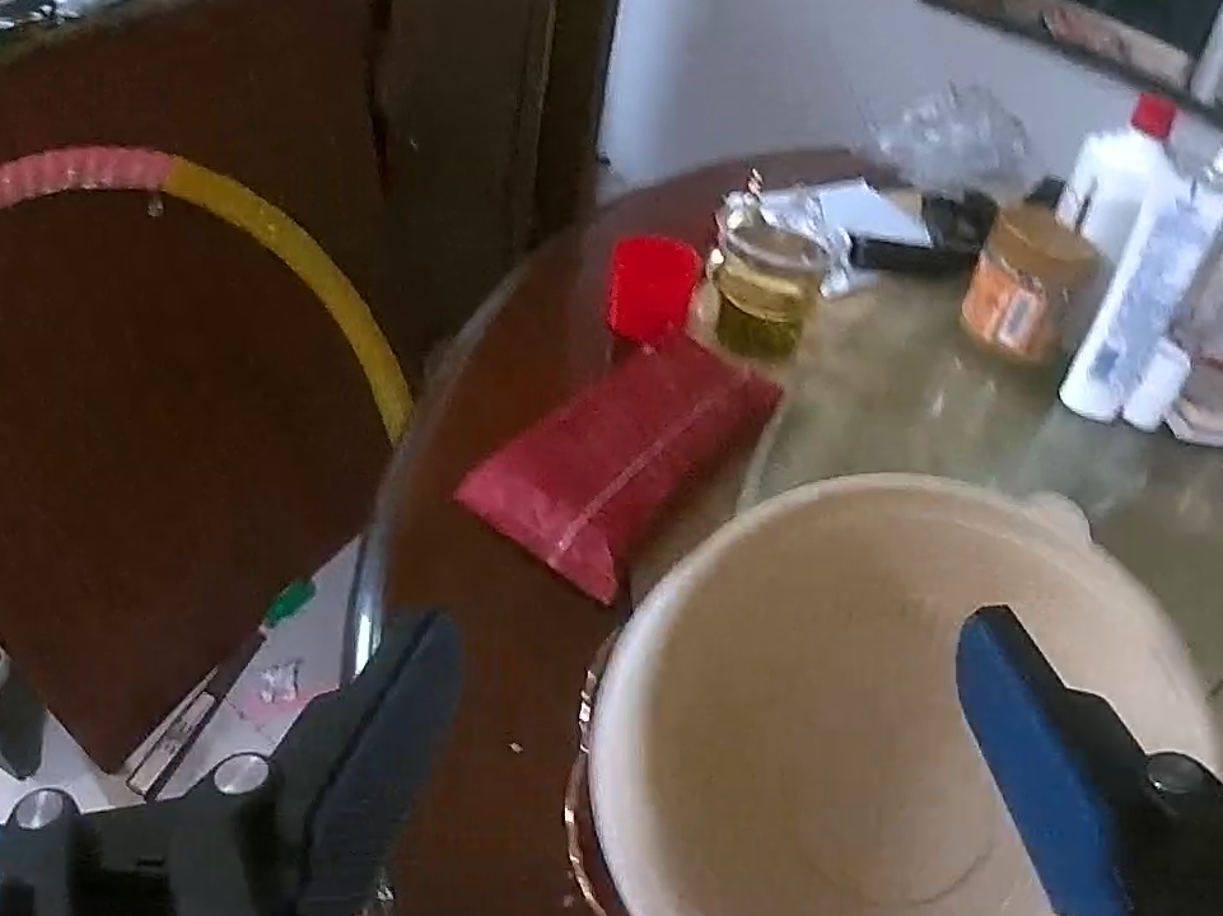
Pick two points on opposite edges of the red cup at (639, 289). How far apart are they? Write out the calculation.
True size ≈ 5.2 cm
Edges: (605, 287), (693, 294)
Apparent size = sqrt((693 - 605)^2 + (294 - 287)^2) = 88 px
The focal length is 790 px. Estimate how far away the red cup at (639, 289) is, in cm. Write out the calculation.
Depth = focal length * true size / apparent size = 790 * 5.2 / 88 = 46.7 cm
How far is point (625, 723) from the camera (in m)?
0.141
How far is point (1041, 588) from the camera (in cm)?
18.9
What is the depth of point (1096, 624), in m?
0.181
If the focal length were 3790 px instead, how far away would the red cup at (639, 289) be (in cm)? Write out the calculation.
Depth = focal length * true size / apparent size = 3790 * 5.2 / 88 = 224.0 cm
